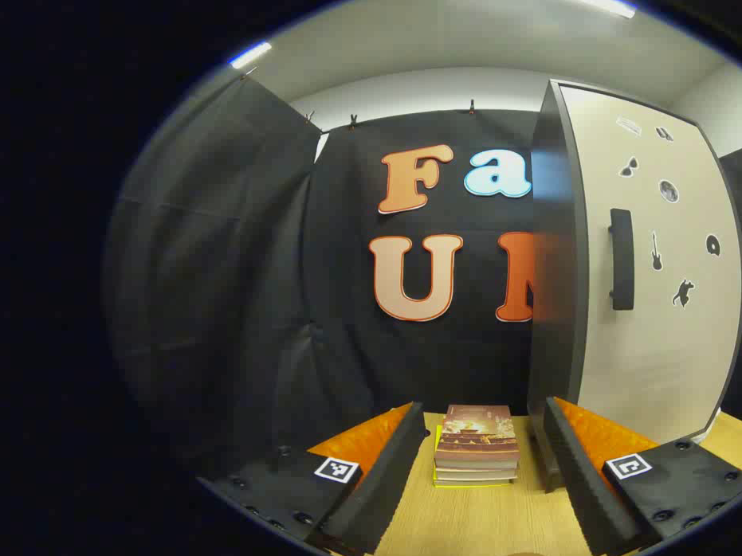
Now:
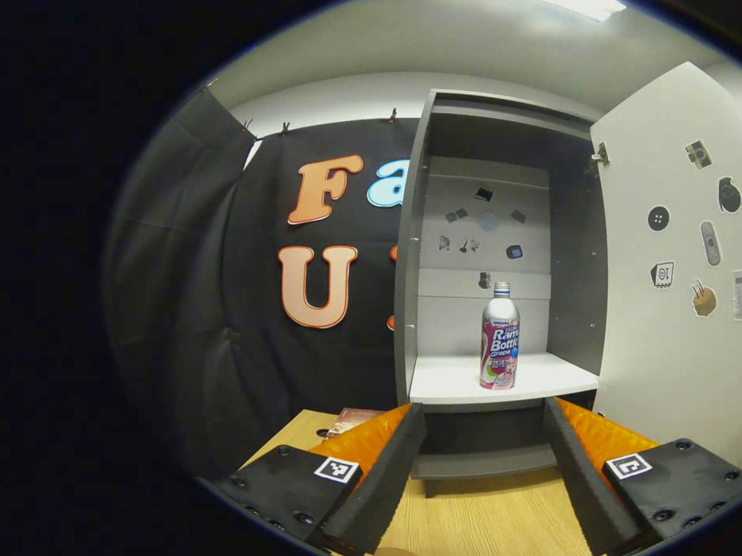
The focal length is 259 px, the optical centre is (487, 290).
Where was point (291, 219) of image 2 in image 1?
[382, 208]
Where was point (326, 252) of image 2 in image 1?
[427, 242]
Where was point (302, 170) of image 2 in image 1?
[386, 159]
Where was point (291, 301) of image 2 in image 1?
[385, 294]
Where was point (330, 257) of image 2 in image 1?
[432, 247]
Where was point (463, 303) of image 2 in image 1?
hidden
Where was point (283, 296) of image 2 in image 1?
[375, 289]
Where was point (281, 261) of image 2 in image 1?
[373, 252]
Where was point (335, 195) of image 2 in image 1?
[429, 184]
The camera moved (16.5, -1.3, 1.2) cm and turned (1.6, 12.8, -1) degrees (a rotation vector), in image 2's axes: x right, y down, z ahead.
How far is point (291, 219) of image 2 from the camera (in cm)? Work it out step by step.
Same point in image 1: (382, 208)
Lens distortion: too large to triangulate
Depth ≈ 69.0 cm
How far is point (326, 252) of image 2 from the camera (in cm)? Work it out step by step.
Same point in image 1: (427, 242)
Lens distortion: too large to triangulate
Depth ≈ 71.7 cm
